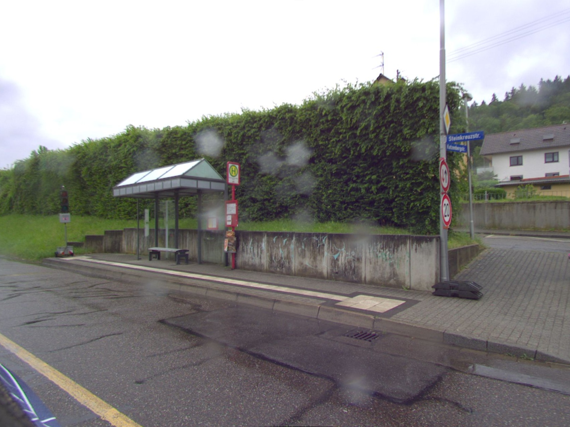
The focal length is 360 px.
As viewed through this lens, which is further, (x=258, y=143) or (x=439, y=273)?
(x=258, y=143)

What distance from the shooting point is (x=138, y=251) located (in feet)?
50.0

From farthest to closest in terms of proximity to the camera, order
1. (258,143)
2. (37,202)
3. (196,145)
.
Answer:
(37,202)
(196,145)
(258,143)

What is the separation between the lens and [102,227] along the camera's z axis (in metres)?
18.1

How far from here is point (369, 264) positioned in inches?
294

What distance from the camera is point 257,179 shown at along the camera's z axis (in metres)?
13.1

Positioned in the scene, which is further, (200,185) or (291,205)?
(291,205)

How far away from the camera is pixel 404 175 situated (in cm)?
898

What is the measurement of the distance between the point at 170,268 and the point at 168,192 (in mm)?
2273

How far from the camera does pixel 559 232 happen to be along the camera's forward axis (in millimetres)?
13170

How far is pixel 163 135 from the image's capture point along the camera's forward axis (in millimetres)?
16304

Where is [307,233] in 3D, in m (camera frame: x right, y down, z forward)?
(0.56, 0.48, 8.64)

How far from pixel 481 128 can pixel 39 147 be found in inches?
1146

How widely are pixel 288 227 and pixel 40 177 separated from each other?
76.2 ft

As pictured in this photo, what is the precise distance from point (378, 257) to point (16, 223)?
2891 centimetres

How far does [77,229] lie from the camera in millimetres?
18801

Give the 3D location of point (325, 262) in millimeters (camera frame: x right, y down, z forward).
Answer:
(948, 1104, 8281)

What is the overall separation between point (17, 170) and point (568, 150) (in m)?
61.7

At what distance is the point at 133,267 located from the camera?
37.7 ft

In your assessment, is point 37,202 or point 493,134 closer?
point 493,134

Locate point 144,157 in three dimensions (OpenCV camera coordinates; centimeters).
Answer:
(-658, -256, 1705)

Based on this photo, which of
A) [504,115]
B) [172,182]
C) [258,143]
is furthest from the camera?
[258,143]

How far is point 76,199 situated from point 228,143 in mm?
14336
